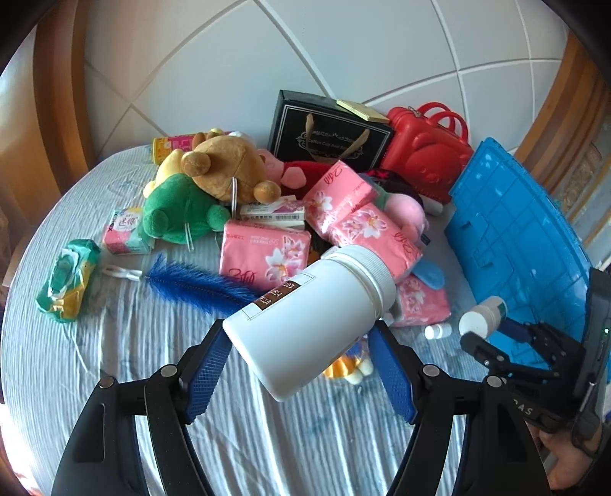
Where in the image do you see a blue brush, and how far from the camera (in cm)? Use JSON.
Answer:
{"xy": [199, 282], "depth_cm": 29.2}

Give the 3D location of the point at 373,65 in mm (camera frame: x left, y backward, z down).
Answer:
(-190, -438, -512)

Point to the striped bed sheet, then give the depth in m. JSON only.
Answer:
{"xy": [115, 363], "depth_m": 0.221}

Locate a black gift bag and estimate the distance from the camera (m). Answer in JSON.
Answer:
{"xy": [328, 130], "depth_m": 0.475}

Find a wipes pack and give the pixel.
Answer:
(69,281)

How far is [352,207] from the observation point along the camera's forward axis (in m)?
0.349

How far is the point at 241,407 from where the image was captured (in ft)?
0.804

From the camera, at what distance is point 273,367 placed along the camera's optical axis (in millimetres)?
87

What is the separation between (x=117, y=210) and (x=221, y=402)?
13.76 inches

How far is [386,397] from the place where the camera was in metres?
0.291

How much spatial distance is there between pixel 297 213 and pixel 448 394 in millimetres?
318

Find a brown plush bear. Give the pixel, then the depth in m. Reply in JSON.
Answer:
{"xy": [225, 168], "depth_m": 0.283}

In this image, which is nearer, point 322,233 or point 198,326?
point 198,326

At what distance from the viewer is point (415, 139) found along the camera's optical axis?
473mm

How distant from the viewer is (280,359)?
89 millimetres

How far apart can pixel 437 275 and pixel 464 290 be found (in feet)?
0.597

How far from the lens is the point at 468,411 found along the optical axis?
6.0 centimetres

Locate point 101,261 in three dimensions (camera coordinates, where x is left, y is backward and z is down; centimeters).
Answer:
(33.3, -29.0, 0.1)

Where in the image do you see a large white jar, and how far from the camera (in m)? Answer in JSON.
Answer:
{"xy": [309, 317], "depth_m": 0.098}

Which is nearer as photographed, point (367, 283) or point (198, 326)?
point (367, 283)

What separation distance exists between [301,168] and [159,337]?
1.208 ft

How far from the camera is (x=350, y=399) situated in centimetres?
28.1

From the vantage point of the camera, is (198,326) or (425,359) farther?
(425,359)
